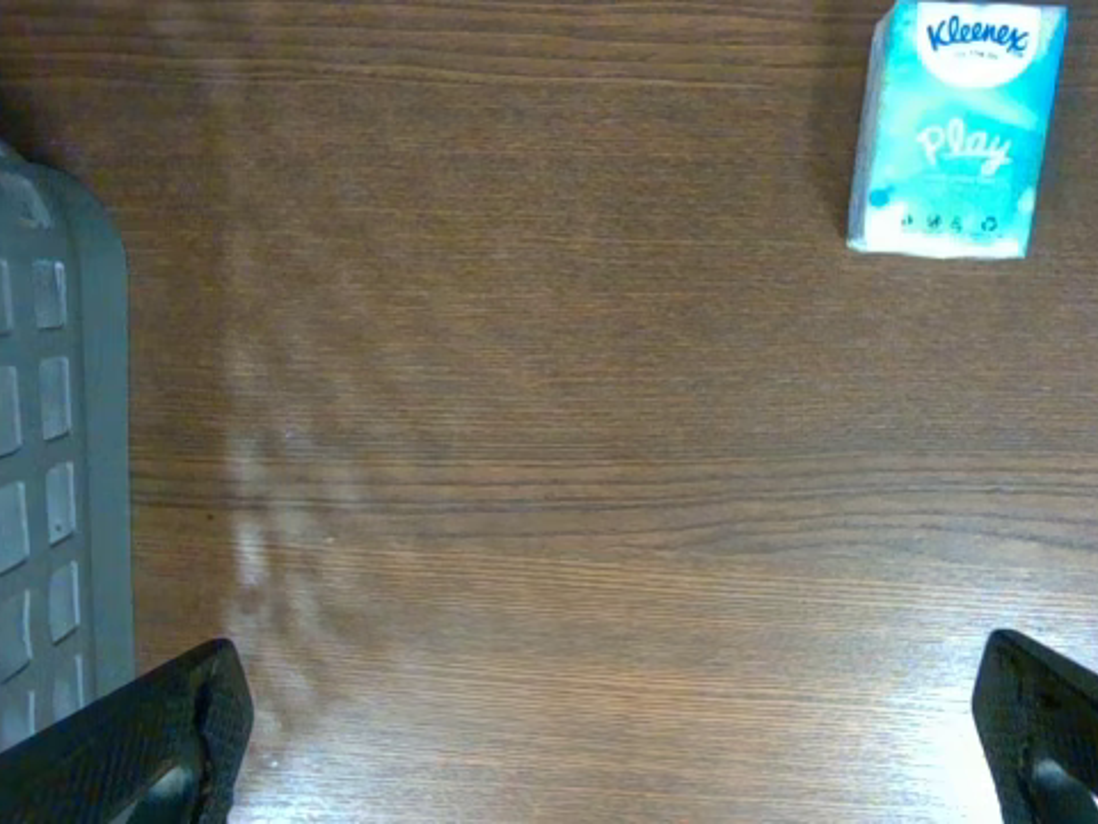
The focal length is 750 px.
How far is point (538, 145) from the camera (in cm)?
26.8
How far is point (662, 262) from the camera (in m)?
0.27
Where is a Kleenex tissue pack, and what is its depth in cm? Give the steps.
Location: (968, 56)
Endpoints: (864, 116), (1043, 139)
Apparent size = √((1043 - 864)² + (139 - 116)²) = 180 px
Real size ≈ 5.5 cm
Distance = focal length × real size / apparent size = 750 × 5.5 / 180 = 22.9 cm
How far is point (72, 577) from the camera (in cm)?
27.3
